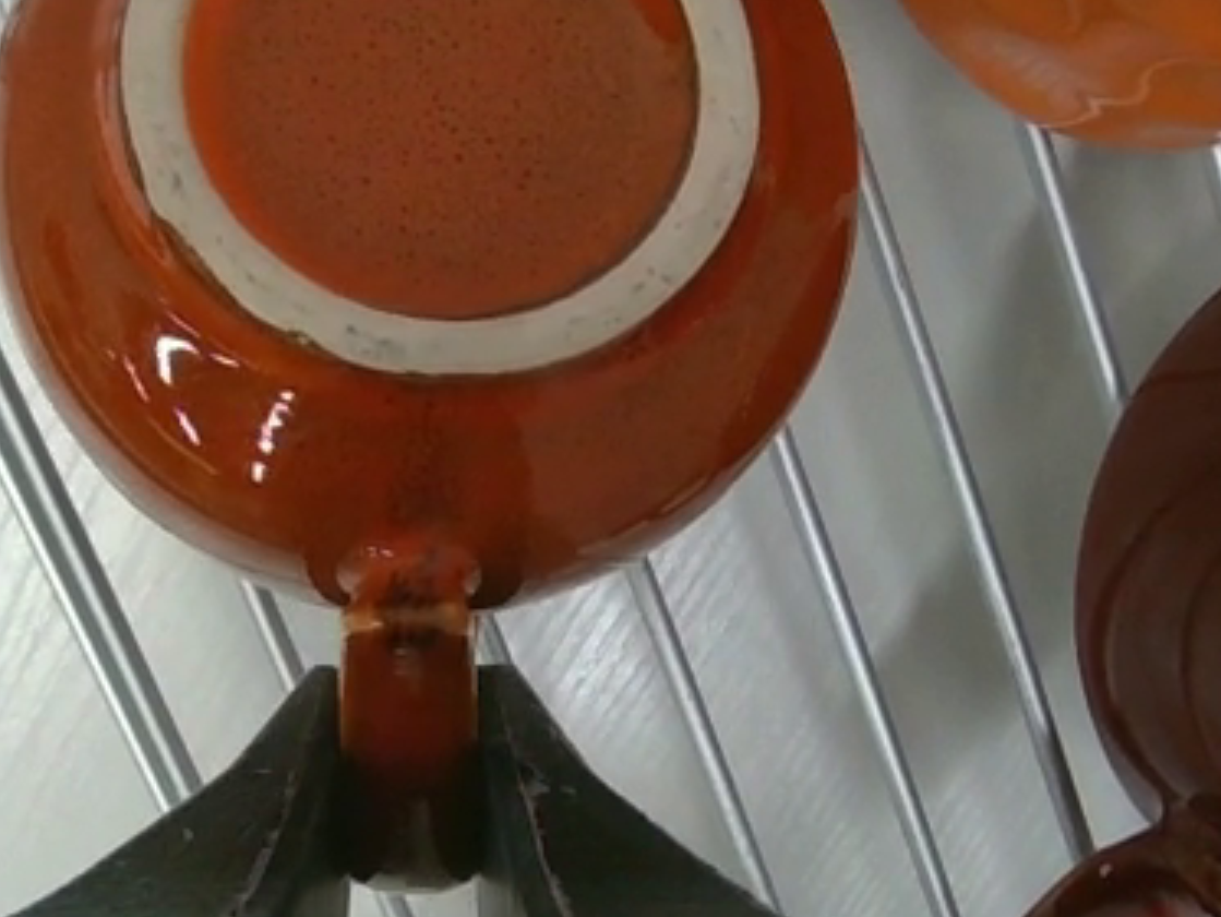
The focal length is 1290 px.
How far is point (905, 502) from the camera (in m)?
0.22
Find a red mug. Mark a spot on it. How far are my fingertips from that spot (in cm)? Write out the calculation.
Where the fingertips would meet: at (412, 693), depth: about 14.9 cm
Red mug: at (420, 122), depth: about 10.0 cm
Forward = object depth - fingertip depth = 10.0 - 14.9 = -4.9 cm
Right of the fingertips: about 0.2 cm
Down from the fingertips: about -5.1 cm
Total distance = sqrt(forward^2 + right^2 + down^2) = sqrt((-4.9)^2 + 0.2^2 + (-5.1)^2) = 7.1 cm
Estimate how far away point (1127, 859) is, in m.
0.18
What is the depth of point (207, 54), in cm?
9.8
